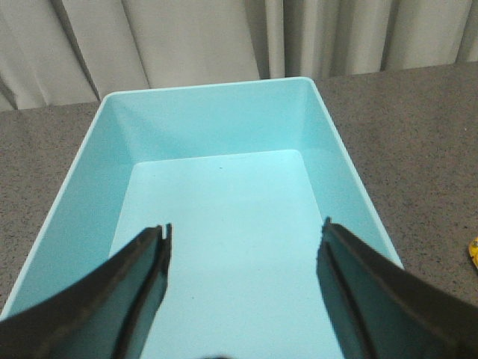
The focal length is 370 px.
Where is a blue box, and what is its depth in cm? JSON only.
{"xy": [243, 164], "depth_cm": 46.6}
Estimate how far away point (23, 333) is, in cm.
6.2
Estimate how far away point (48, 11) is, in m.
0.521
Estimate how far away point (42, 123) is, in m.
0.578
